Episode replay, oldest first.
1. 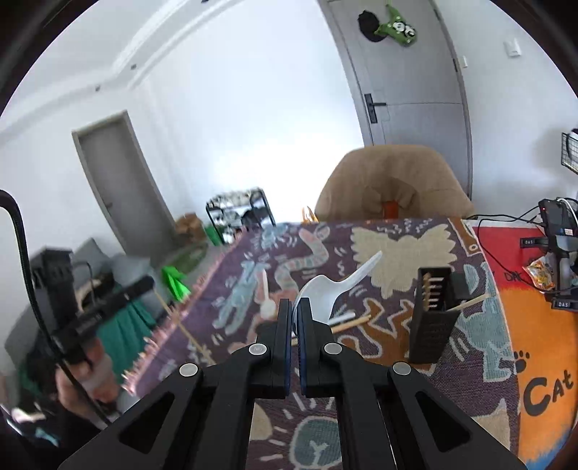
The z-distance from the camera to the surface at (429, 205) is 0.58 m.
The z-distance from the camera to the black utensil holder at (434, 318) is 0.19 m.
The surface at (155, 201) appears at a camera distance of 2.40 m.
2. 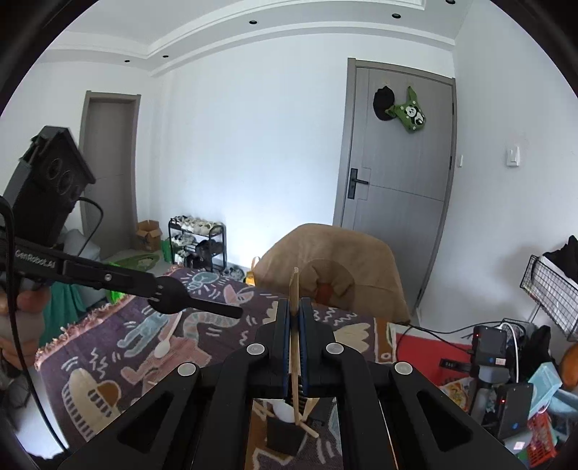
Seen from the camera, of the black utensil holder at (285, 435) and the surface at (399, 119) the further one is the surface at (399, 119).
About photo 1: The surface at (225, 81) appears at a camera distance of 1.50 m.
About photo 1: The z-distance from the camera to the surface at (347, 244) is 0.54 m.
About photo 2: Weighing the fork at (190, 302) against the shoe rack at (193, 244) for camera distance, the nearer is the fork.
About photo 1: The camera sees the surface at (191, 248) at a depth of 2.63 m.
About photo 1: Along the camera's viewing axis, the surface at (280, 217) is 2.25 m out.
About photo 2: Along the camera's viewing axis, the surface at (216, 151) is 1.88 m out.
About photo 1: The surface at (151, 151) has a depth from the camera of 2.24 m.
